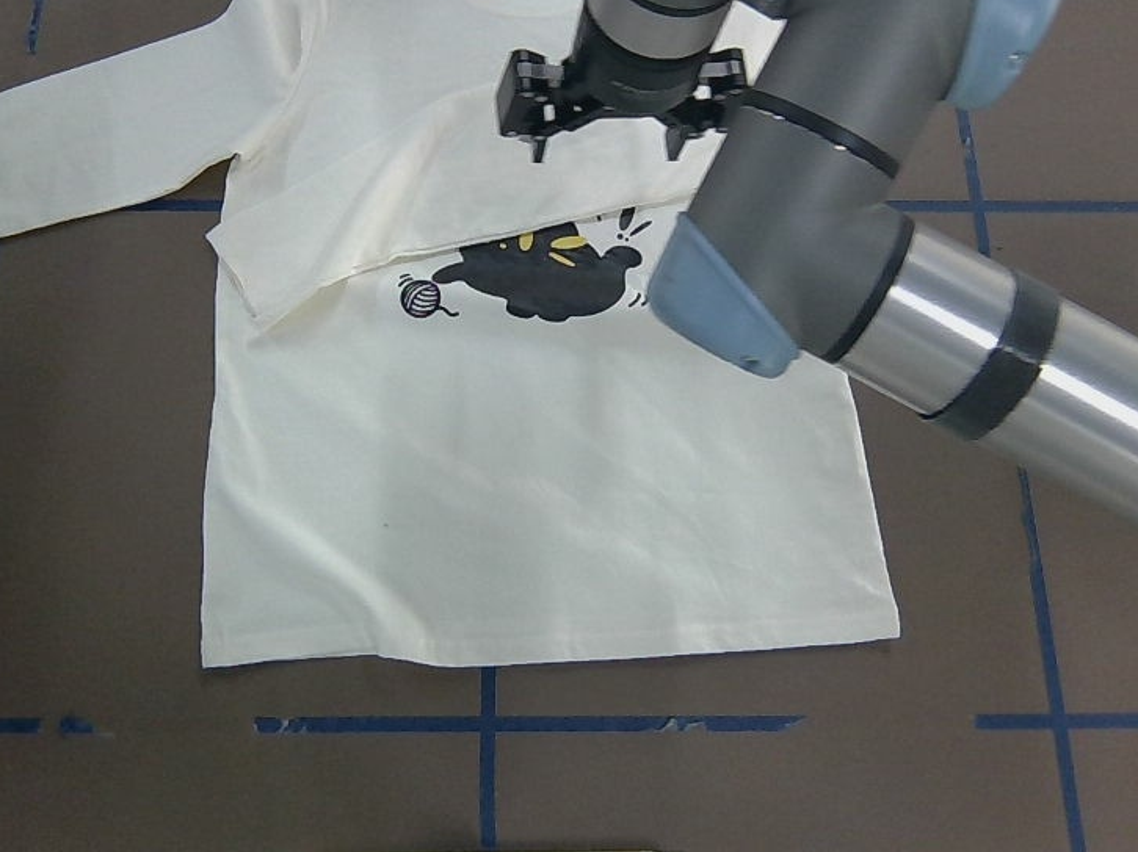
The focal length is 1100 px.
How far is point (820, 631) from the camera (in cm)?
78.2
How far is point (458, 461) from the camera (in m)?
0.817
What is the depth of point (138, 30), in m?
0.955
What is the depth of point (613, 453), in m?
0.821
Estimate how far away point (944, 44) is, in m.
0.459
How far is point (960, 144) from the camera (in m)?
0.927
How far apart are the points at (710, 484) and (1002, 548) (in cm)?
21.5
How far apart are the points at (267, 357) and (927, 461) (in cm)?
50.8
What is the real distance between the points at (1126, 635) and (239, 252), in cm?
72.4
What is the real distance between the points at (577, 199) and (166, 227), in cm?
33.4
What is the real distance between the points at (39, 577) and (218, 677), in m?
0.152
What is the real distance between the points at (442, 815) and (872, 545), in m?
0.357
